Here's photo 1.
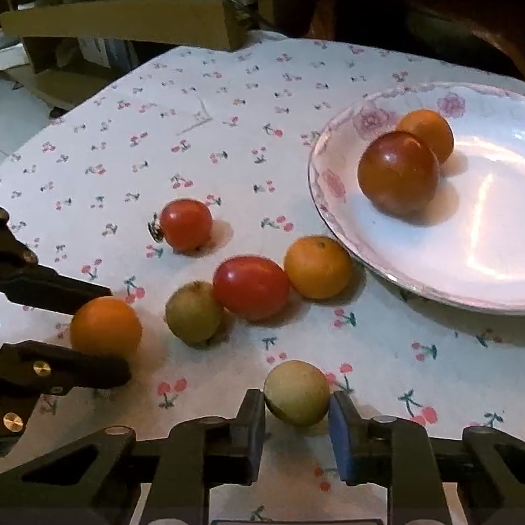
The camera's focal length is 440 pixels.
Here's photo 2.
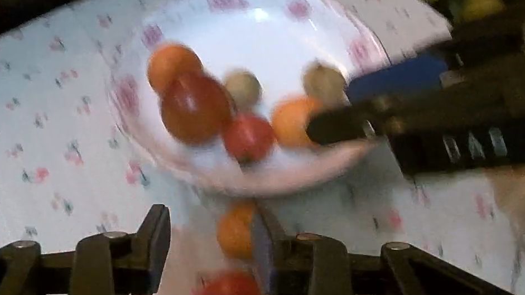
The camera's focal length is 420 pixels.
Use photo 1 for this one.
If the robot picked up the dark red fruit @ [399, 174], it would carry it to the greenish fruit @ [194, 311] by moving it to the left in the frame.
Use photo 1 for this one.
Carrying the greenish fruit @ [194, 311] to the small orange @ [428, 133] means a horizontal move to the right in the frame.
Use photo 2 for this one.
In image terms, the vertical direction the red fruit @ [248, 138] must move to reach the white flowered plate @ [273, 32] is up.
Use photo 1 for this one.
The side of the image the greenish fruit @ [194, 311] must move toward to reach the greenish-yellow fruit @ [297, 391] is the right.
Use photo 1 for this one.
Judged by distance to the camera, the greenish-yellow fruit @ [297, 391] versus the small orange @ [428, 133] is closer.
